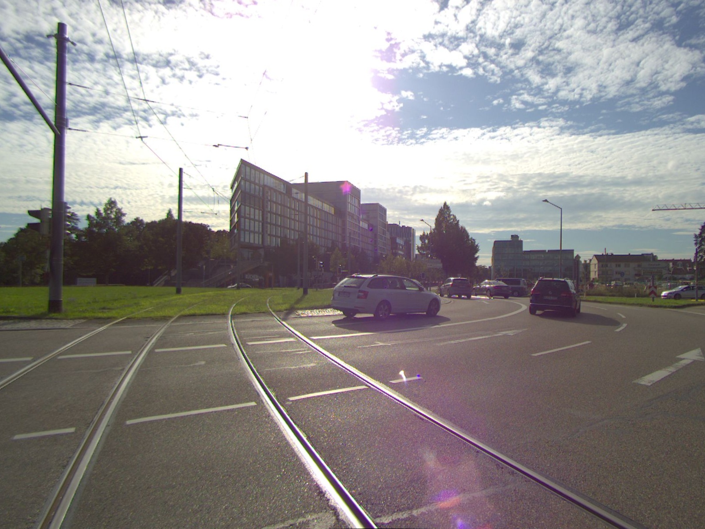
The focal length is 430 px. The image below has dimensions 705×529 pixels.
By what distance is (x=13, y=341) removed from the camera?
8807 mm

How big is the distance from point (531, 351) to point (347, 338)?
3.76 metres

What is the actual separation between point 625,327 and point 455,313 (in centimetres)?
535

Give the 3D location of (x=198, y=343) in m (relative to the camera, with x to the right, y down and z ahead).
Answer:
(-3.04, 1.51, 8.83)

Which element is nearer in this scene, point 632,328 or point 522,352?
point 522,352

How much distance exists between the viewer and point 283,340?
9293mm

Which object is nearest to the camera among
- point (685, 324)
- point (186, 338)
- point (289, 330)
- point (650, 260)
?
point (186, 338)

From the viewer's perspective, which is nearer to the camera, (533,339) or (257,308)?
(533,339)

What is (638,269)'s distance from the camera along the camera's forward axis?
3075 cm

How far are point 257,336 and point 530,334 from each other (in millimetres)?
6495

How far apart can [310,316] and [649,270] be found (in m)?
28.4

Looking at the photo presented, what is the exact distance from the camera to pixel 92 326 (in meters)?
10.8

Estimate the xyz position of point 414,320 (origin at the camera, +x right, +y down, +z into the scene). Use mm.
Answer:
(1889, 1620, 13006)

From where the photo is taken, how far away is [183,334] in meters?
9.87

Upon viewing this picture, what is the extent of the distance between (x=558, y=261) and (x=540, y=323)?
38.9m

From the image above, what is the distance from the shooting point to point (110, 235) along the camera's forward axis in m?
64.8

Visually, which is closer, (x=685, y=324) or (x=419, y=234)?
(x=685, y=324)

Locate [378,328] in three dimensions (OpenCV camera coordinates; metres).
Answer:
(0.68, 1.57, 11.00)

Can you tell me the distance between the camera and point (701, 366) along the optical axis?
22.3ft

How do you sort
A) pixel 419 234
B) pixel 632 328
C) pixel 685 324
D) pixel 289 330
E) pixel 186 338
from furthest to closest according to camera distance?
pixel 419 234 > pixel 685 324 > pixel 632 328 > pixel 289 330 > pixel 186 338

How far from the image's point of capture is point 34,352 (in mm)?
7881

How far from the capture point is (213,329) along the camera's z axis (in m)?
10.8

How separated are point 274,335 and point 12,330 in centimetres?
602
